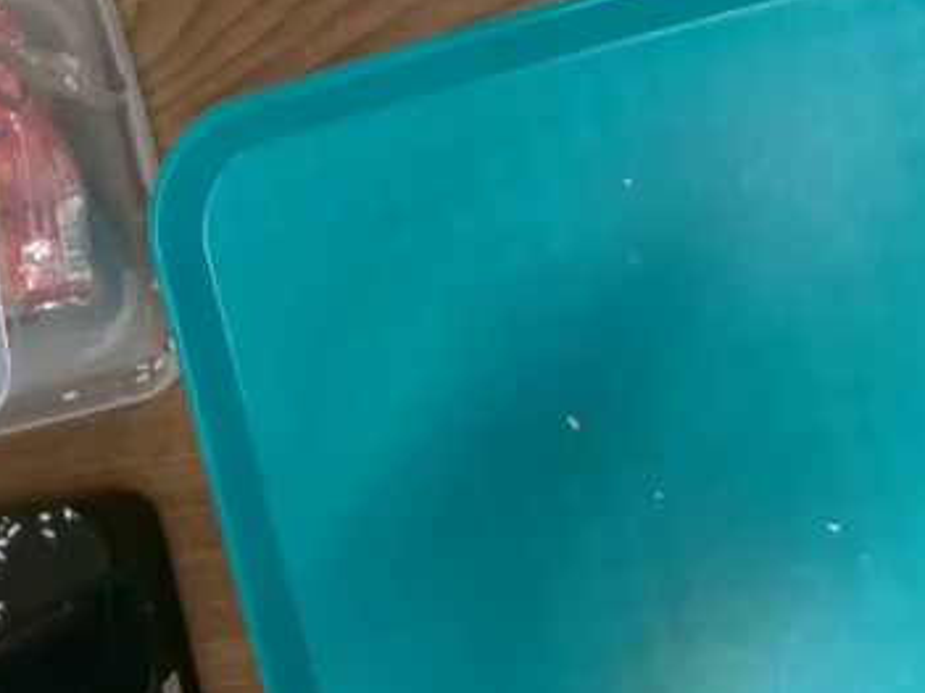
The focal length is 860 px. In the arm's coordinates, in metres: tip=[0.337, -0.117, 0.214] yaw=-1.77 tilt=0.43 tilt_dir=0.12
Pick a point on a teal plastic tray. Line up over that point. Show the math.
Teal plastic tray: at (802, 291)
Spot straight below the gripper: (643, 385)
Gap right in the picture ≈ 0.055 m
Gap up in the picture ≈ 0.036 m
Picture right, in the arm's axes = (cos(yaw), sin(yaw)) = (cos(-1.77), sin(-1.77)) = (-0.198, -0.980)
Picture up, in the arm's axes = (-sin(yaw), cos(yaw)) = (0.980, -0.198)
Move = gap right × picture right + gap up × picture up = 0.055 × (-0.198, -0.980) + 0.036 × (0.980, -0.198) = (0.024, -0.061) m
Target = tip + move = (0.337, -0.117) + (0.024, -0.061) = (0.361, -0.178) m
Length of the move = √(0.024² + (-0.061)²) = 0.066 m
Lined up before moving (within 0.02 m)? 0.066 ≥ 0.02, so no
